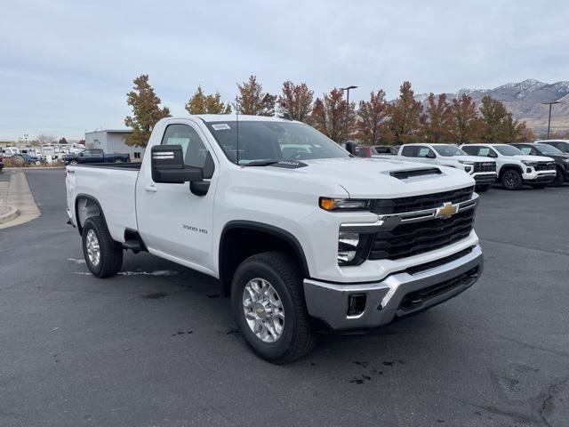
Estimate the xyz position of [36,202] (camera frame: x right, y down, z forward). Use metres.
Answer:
(-8.51, -0.38, 15.98)

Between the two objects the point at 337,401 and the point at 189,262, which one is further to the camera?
the point at 189,262

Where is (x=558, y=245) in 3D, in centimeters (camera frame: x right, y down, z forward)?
(457, 53, 774)

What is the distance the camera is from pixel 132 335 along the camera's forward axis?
4238mm

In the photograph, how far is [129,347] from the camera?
399 cm

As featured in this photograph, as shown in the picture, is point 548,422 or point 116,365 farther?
point 116,365

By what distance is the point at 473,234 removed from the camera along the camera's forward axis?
411 centimetres

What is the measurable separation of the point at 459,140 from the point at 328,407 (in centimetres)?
3581

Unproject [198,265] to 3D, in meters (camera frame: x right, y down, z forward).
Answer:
(-0.80, 0.48, 4.31)

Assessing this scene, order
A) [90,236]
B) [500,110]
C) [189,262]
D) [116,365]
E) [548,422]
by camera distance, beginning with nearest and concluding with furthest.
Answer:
[548,422], [116,365], [189,262], [90,236], [500,110]

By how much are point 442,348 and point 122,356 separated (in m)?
2.65

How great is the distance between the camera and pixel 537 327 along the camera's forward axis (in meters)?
4.27

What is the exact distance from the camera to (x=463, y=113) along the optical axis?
116ft

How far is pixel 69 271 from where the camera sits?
647cm

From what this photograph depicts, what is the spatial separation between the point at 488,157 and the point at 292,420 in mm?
17276

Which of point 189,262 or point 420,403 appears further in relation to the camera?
point 189,262

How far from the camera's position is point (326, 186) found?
10.1 feet

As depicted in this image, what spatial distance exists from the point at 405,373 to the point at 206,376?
58.6 inches

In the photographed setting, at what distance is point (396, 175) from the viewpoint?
3422mm

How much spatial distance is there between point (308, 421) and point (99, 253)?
3.98 meters

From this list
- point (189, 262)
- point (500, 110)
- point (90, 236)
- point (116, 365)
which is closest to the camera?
point (116, 365)

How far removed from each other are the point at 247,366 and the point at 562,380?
90.4 inches

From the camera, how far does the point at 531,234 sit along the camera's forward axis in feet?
28.6
